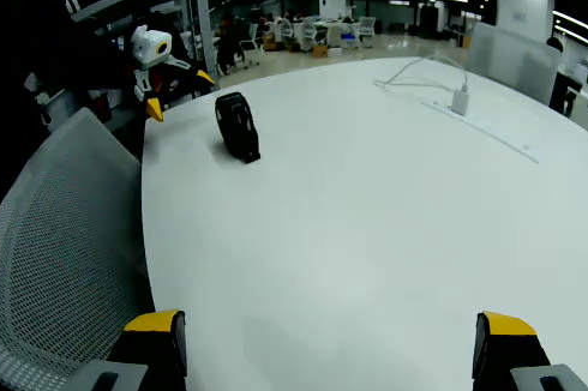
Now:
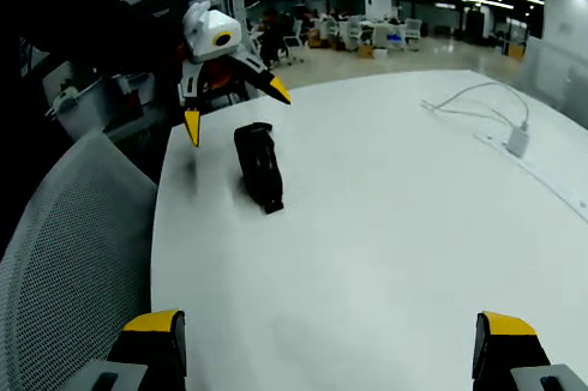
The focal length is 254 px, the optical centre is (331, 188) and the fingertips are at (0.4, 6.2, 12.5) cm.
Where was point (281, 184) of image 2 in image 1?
[257, 140]
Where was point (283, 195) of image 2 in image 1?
[259, 150]
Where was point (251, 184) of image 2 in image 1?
[230, 141]
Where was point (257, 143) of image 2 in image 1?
[237, 104]
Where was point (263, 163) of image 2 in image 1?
[243, 121]
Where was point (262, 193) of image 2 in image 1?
[240, 149]
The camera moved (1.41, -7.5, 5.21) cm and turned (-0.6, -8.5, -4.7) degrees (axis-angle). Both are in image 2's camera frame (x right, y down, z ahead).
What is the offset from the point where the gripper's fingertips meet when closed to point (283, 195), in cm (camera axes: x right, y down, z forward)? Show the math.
Same point in image 1: (259, 150)
Lens distortion: small
Corrected for the turn = (259, 150) rotated by (0.6, 8.5, 4.7) degrees = (302, 144)
Disparity in y = 144 - 195 = -51 px
Pixels from centre = 144 - 188 = -44 px
Depth = (focal length · move down - pixels from centre · move ahead) / disparity = (254 · (-7.5) - (-44) · 5.21) / (-51) = (-1905 - (-229.24)) / (-51) = -1675.76 / (-51) = 32.9 cm
Right of the camera = (x - centre x) · depth / focal length = (283 - 331) · 32.9 / 254 = -6.2 cm
Down from the camera = (y - centre y) · depth / focal length = (195 - 188) · 32.9 / 254 = 0.9 cm
Offset = (right, down, depth) - fingertips = (-6.2, 0.9, 32.9) - (0.4, 6.2, 12.5) = (-6.6, -5.3, 20.4) cm
If I closed now, would that point be between the fingertips? no
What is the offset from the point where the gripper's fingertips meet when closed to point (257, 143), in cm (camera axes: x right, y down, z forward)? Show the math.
Same point in image 1: (237, 104)
Lens distortion: too large to triangulate
Estimated depth ≈ 29.4 cm
Right of the camera ≈ -8.9 cm
Down from the camera ≈ -5.5 cm
Offset = (right, down, depth) - fingertips = (-8.9, -5.5, 29.4) - (0.4, 6.2, 12.5) = (-9.3, -11.7, 16.9) cm
If I closed now, would that point be between the fingertips? no
